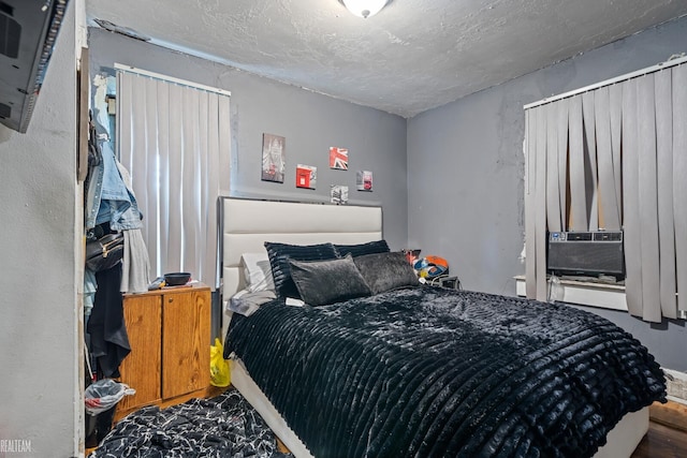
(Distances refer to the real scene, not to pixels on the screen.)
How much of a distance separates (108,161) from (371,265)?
1844mm

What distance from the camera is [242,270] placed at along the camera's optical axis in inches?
103

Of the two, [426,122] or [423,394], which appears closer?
[423,394]

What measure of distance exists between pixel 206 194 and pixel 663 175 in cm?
323

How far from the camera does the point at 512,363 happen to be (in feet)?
3.67

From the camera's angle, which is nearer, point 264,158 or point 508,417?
point 508,417

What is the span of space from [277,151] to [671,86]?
2.91 m

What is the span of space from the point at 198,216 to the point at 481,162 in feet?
8.87

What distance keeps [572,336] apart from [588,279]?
1.47 metres

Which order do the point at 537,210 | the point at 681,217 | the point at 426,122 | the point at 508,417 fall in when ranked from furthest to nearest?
the point at 426,122 > the point at 537,210 > the point at 681,217 > the point at 508,417

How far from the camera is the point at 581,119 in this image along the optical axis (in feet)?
8.35

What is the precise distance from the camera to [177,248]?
2441 millimetres

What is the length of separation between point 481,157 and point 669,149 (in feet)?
4.57

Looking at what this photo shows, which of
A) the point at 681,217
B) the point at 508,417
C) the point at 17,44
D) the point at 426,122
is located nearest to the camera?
the point at 17,44

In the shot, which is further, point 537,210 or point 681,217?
point 537,210

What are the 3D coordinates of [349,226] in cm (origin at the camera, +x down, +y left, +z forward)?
(-2, -6, 329)

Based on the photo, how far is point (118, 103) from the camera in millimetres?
2242

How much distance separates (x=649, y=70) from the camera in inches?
87.4

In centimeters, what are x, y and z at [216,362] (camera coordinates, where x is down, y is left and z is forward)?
(96, 92, 235)

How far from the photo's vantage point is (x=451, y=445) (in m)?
0.89

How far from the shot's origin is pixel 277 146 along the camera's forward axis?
9.90ft

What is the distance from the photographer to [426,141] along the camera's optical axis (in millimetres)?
3828

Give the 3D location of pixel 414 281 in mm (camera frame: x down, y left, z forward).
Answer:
(431, -585, 2666)
